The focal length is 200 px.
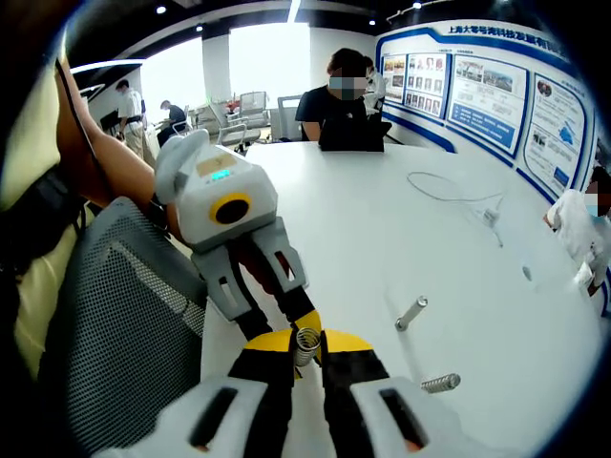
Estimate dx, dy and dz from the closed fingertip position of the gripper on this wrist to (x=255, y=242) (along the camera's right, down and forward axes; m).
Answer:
(-0.048, -0.056, 0.034)

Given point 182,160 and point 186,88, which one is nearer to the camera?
point 182,160

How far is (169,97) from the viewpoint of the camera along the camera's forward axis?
275.9 cm

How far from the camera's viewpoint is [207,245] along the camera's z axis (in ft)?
0.457

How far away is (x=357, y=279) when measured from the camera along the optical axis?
0.826 feet

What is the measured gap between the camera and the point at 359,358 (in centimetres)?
7.1

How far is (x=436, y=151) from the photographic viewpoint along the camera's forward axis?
73.5cm

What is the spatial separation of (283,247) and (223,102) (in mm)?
4572

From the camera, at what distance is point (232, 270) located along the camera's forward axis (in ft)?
0.482

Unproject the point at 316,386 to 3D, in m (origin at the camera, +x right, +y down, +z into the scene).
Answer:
(0.007, 0.146, 0.154)

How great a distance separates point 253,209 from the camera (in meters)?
0.133

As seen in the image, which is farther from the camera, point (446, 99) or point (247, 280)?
point (446, 99)

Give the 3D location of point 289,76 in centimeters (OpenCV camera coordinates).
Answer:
(-40.4, -330.8, 322.1)

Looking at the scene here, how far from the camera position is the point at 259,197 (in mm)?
128

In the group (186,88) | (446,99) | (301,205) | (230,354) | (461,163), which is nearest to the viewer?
(230,354)

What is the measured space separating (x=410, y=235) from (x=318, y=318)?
0.799ft

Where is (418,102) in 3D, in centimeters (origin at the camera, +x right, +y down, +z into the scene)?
(177.9, -216.2, 238.1)

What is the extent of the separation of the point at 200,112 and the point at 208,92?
50.7 cm

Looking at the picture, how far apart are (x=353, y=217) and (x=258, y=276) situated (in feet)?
0.700

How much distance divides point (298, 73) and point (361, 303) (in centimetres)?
456.9

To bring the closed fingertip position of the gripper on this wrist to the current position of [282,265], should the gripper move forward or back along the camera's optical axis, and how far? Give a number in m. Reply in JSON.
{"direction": "forward", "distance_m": 0.035}

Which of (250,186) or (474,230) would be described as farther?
(474,230)

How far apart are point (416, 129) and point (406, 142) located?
1.339ft

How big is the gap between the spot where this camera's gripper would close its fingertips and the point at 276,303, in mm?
109

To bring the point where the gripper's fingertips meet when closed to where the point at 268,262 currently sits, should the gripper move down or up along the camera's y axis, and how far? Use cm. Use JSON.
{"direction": "up", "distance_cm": 4.0}

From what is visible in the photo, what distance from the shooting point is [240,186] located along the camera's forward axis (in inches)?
4.37

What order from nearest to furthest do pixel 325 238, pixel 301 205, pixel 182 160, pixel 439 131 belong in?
pixel 182 160, pixel 325 238, pixel 301 205, pixel 439 131
